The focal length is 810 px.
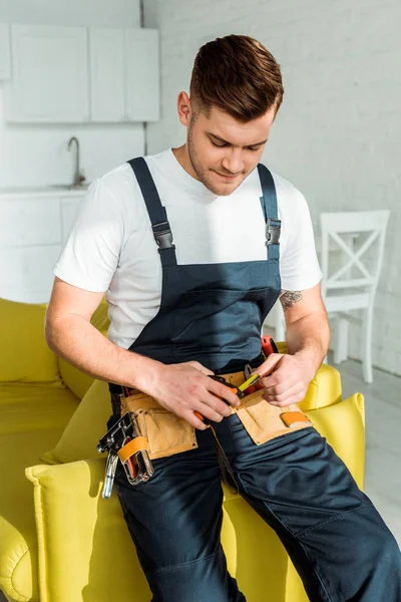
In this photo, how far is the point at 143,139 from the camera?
695 cm

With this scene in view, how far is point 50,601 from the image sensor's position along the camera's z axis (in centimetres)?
161

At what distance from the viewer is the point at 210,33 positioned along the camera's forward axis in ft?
19.4

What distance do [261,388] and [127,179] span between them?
1.67 feet

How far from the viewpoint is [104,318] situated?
2.58 meters

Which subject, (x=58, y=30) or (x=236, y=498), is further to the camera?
(x=58, y=30)

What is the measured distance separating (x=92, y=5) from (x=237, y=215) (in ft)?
17.5

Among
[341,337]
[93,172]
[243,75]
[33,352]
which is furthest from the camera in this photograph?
[93,172]

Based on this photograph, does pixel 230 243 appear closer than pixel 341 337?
Yes

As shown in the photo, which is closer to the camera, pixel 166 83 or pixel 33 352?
pixel 33 352

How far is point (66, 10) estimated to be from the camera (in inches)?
252

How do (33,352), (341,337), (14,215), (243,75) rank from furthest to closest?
(14,215) → (341,337) → (33,352) → (243,75)

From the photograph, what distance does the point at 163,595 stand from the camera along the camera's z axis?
4.71ft

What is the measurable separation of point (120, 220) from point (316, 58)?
3.50m

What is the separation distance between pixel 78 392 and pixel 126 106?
424 centimetres

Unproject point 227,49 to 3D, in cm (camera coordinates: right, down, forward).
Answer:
(5, -47, 154)

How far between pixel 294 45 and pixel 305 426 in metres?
3.73

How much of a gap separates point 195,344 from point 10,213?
14.1ft

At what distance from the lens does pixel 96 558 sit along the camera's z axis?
1.60m

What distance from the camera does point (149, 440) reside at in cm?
158

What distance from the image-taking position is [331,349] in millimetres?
4816

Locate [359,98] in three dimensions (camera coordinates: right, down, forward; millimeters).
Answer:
(871, -1107, 4465)

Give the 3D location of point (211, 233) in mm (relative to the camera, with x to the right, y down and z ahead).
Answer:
(22, -142, 1710)
